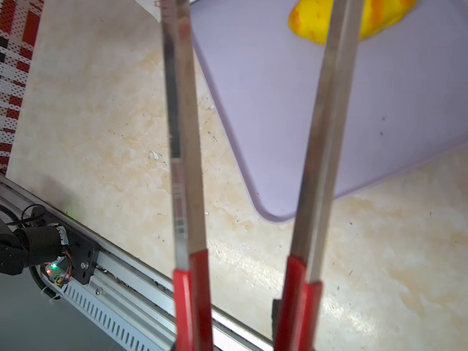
<question>Is a right pan the correct fix for the lilac tray at pixel <438, 86> being off-centre?</question>
<answer>yes</answer>
<question>Would the NumPy slice img[:, img.shape[1] // 2:] include the part of the lilac tray at pixel <438, 86>?</question>
<answer>yes</answer>
